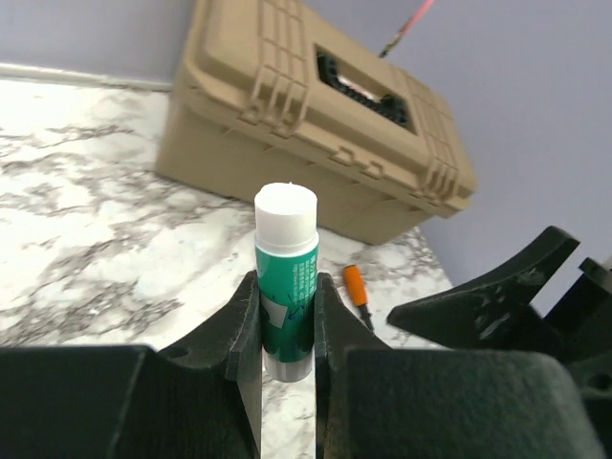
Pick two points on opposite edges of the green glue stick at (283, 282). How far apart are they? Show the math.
Actual size ~ 1.8 cm
Endpoints: (258, 283), (315, 282)
Size in the image = sqrt((315 - 258)**2 + (283 - 282)**2) = 57 px
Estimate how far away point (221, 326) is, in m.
0.091
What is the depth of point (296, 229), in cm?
10.4
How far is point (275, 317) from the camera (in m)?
0.098
